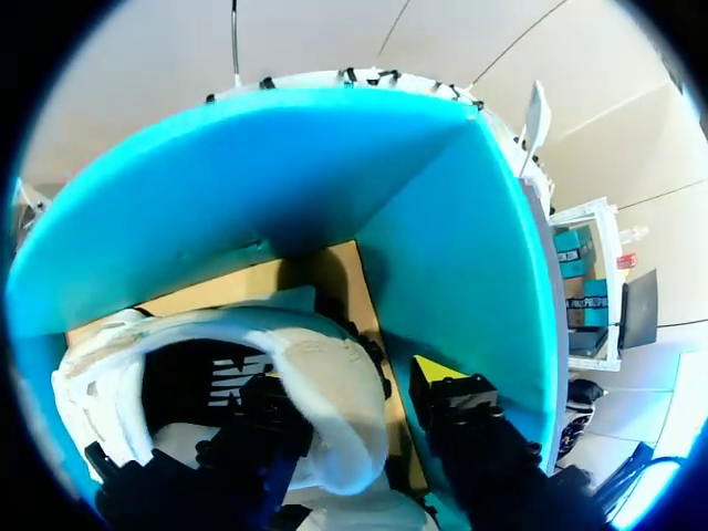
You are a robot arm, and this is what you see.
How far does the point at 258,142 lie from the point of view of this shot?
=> 4.1 centimeters
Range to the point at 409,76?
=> 129.4 centimeters
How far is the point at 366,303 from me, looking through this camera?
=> 17.4 centimeters
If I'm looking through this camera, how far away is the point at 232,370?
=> 10.8 centimeters
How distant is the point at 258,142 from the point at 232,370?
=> 12.0 centimeters
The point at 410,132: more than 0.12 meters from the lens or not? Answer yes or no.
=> No
